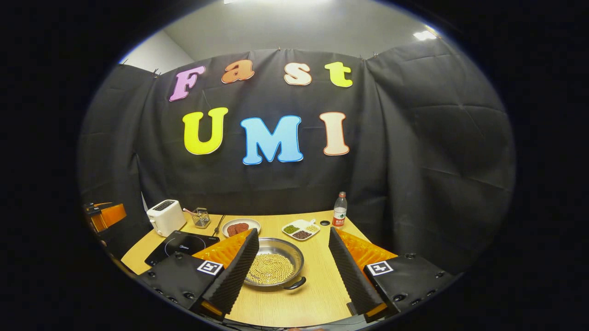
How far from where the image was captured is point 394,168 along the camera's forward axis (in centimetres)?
74.8

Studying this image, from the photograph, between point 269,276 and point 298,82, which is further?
point 298,82

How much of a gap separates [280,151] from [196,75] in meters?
1.007

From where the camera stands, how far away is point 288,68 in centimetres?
83.3

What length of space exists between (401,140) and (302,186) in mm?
691

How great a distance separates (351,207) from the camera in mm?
926

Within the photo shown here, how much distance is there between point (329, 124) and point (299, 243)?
2.574ft

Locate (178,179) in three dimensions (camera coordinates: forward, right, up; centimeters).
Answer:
(79.5, -81.6, -8.6)

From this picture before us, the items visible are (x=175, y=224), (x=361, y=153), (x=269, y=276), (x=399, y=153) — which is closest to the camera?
(x=269, y=276)

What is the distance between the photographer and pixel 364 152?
0.892 m

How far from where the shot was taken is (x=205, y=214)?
709mm

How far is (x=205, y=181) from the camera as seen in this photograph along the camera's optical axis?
0.823 metres

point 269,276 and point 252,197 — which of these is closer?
point 269,276

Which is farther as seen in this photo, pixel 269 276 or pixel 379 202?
pixel 379 202

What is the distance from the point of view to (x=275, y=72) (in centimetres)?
82.5

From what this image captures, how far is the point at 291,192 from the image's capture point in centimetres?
89.7

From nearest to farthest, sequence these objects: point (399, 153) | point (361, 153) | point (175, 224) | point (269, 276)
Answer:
point (269, 276) → point (175, 224) → point (399, 153) → point (361, 153)

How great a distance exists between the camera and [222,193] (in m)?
0.844

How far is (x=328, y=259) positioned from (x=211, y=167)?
847 mm

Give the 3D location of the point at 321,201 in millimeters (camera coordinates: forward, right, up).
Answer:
(917, 166, -236)

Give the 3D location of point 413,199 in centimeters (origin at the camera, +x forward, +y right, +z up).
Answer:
(59.1, 63.1, -18.6)

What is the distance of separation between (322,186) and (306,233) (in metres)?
0.373

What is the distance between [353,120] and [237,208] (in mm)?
1009
